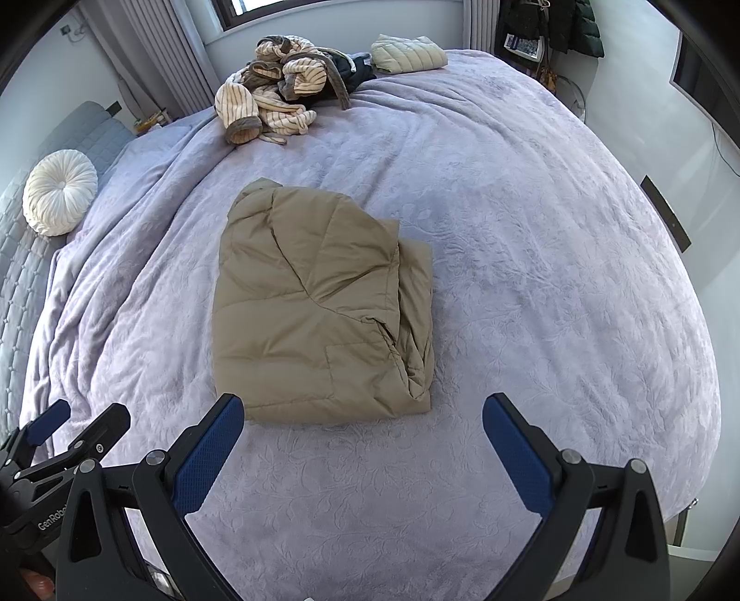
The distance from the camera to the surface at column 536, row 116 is 56.1 cm.
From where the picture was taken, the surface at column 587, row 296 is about 35.1 cm away.
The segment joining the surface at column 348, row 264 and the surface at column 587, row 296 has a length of 37.9 cm.
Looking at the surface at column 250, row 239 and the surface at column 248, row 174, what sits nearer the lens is the surface at column 250, row 239.
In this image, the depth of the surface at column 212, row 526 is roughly 29.0 cm.
